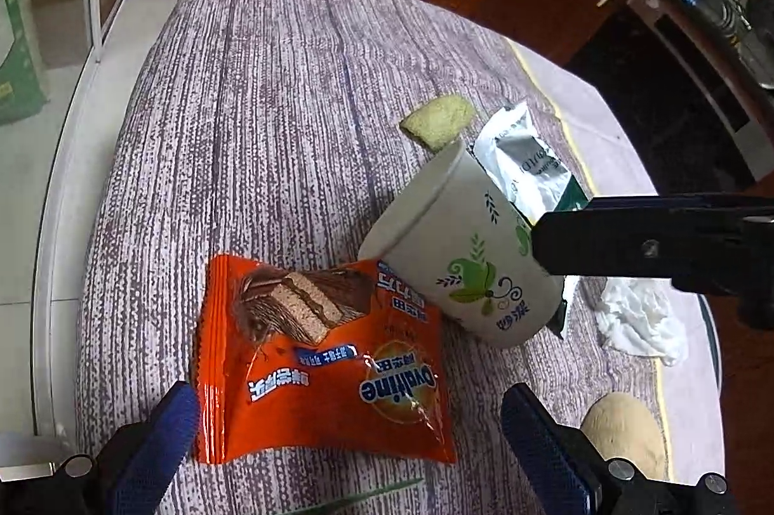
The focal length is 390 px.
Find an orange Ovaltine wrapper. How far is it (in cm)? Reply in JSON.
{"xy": [308, 358], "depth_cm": 13.1}
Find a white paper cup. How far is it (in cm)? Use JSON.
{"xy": [449, 234], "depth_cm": 14.6}
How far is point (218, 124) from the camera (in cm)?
19.7
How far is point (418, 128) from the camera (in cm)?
24.1
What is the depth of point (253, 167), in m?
0.19
